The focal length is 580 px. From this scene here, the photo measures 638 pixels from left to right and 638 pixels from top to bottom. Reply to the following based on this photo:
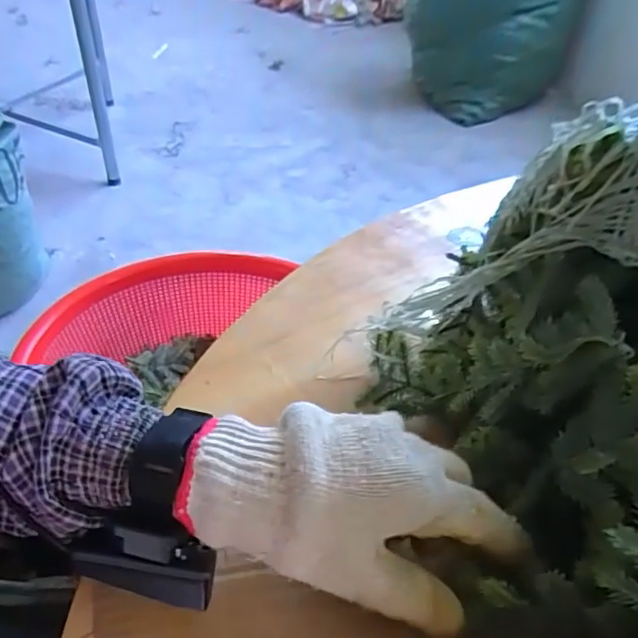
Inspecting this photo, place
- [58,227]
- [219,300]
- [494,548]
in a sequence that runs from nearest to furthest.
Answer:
[494,548]
[219,300]
[58,227]

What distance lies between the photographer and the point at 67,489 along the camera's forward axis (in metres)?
0.26

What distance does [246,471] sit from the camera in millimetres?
260

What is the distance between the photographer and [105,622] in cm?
26.9

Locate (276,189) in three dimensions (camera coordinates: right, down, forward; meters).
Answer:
(-0.166, -0.397, 2.076)

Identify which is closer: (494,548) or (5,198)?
(494,548)

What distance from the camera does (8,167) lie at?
53.82 inches

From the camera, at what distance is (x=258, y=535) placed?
0.25 metres

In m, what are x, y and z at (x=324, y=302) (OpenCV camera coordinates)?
(-0.001, -0.008, 0.506)

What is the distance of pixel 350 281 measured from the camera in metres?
0.53

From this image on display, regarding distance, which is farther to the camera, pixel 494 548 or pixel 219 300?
pixel 219 300

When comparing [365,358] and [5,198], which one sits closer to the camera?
[365,358]

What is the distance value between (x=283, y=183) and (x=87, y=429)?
80.02 inches

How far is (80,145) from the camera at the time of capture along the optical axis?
6.644 feet

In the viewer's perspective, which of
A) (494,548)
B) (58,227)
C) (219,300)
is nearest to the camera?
(494,548)

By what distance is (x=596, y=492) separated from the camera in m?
0.28

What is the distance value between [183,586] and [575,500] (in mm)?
200

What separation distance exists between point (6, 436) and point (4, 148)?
1.28 metres

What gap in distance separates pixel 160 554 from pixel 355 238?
15.33 inches

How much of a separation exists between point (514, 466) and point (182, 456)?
189 millimetres

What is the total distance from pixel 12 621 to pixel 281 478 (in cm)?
43.6

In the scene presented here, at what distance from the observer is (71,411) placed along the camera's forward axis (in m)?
0.27

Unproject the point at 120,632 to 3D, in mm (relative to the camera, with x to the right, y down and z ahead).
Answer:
(-106, 166, 265)
